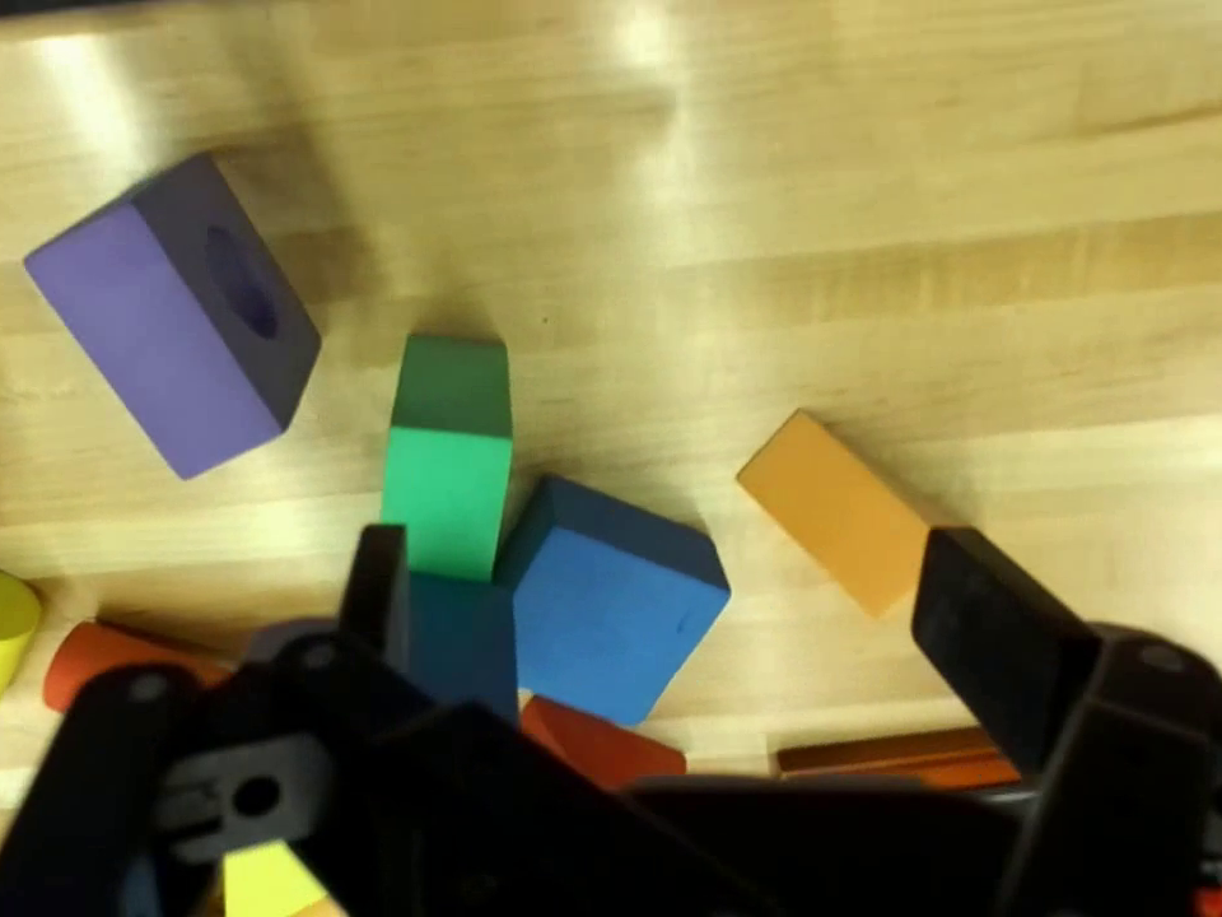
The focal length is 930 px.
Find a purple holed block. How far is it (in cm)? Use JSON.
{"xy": [175, 319], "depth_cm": 25.3}
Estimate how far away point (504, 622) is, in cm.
28.2
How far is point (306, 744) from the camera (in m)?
0.107
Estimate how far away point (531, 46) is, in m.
0.291
